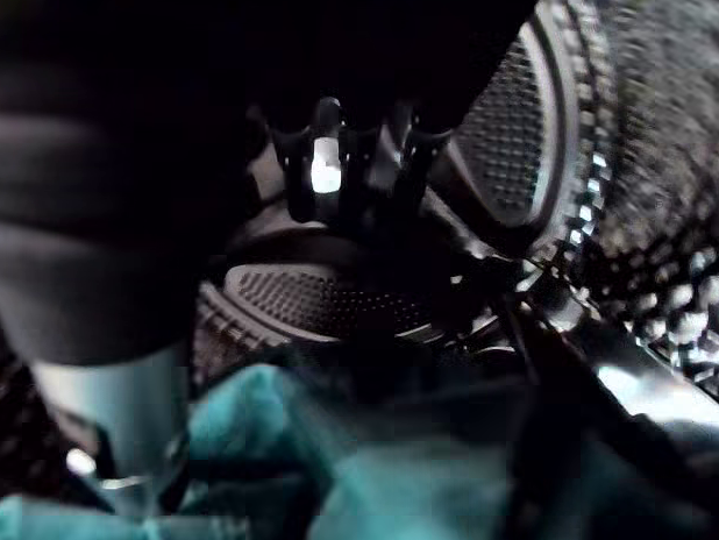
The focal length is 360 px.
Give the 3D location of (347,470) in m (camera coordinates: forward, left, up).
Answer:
(0.075, 0.003, -0.043)

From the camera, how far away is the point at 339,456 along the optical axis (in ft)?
0.26

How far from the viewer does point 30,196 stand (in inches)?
1.85

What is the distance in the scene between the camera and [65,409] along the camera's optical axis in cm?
6.3

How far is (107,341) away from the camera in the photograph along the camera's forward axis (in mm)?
60

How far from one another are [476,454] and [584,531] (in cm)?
2.4

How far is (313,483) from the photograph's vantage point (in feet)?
0.27

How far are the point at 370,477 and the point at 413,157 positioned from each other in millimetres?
92

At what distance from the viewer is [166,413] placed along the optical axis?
72 mm

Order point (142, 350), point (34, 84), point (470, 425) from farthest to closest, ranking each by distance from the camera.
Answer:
1. point (470, 425)
2. point (142, 350)
3. point (34, 84)

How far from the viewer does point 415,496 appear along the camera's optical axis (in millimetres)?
71

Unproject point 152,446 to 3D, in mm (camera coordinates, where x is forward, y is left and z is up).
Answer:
(72, 43, -36)

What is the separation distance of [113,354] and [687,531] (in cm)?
12.0

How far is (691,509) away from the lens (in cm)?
7.7

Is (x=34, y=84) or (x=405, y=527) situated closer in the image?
(x=34, y=84)

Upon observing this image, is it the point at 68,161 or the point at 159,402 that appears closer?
the point at 68,161

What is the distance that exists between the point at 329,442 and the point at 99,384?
0.156 feet

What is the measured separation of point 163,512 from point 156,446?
0.060ft

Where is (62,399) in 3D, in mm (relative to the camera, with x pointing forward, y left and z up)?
(62, 53, -23)

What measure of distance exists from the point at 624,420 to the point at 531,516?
0.04m

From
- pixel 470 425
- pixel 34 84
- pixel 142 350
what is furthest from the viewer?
pixel 470 425

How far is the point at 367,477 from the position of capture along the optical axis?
74 mm

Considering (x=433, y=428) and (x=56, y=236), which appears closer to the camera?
(x=56, y=236)
